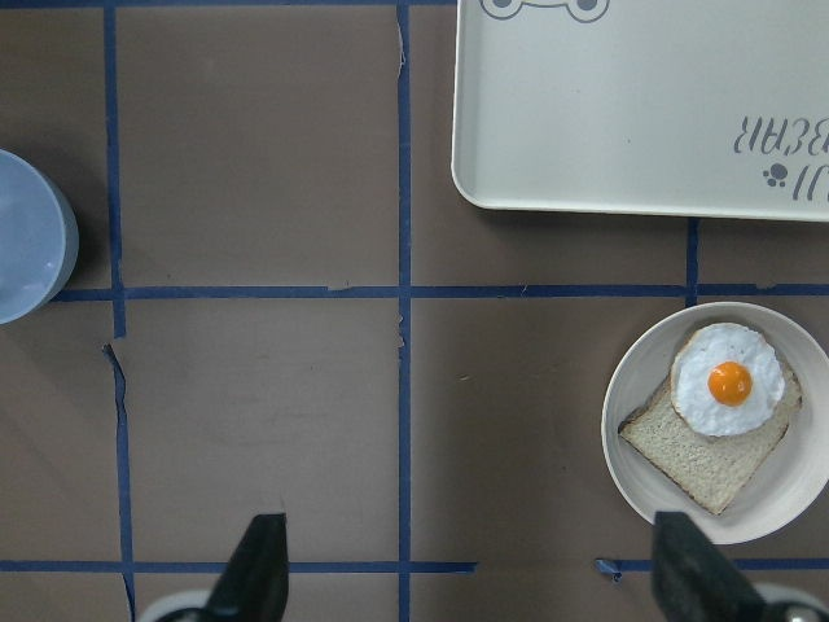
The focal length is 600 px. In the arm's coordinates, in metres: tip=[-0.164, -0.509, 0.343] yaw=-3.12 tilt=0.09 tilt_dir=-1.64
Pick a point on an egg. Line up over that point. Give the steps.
Egg: at (727, 372)
Where the gripper would land: (433, 371)
Gap right in the image ≈ 0.234 m
Gap up in the image ≈ -0.001 m
Image right, in the arm's axes = (cos(yaw), sin(yaw)) = (cos(-3.12), sin(-3.12)) = (-1.000, -0.022)
Image up, in the arm's axes = (-sin(yaw), cos(yaw)) = (0.022, -1.000)
Move = gap right * image right + gap up * image up = 0.234 * (-1.000, -0.022) + (-0.001) * (0.022, -1.000) = (-0.234, -0.004) m
Goal = tip + move = (-0.164, -0.509) + (-0.234, -0.004) = (-0.398, -0.513) m
Distance to move = sqrt((-0.234)^2 + (-0.004)^2) = 0.234 m
Lined up before moving (within 0.02 m)? 0.234 >= 0.02, so no
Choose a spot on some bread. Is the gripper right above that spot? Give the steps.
Bread: at (709, 467)
Where the gripper would land: (433, 371)
Gap right in the image ≈ 0.225 m
Gap up in the image ≈ -0.081 m
Image right, in the arm's axes = (cos(yaw), sin(yaw)) = (cos(-3.12), sin(-3.12)) = (-1.000, -0.022)
Image up, in the arm's axes = (-sin(yaw), cos(yaw)) = (0.022, -1.000)
Move = gap right * image right + gap up * image up = 0.225 * (-1.000, -0.022) + (-0.081) * (0.022, -1.000) = (-0.227, 0.076) m
Goal = tip + move = (-0.164, -0.509) + (-0.227, 0.076) = (-0.391, -0.433) m
Distance to move = sqrt((-0.227)^2 + 0.076^2) = 0.239 m
Lined up (within 0.02 m)? 0.239 >= 0.02, so no
